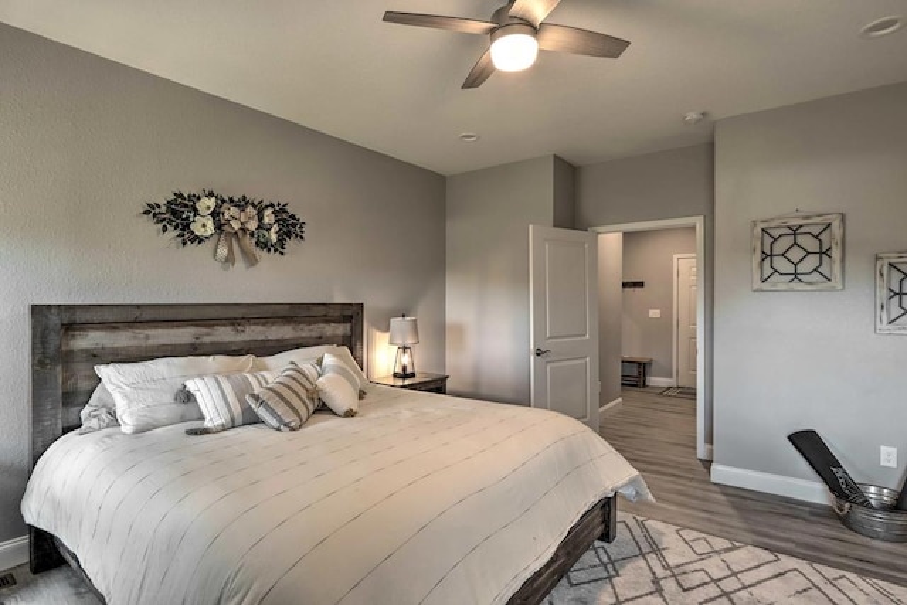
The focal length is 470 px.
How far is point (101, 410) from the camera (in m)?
2.398
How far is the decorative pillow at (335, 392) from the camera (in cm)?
260.0
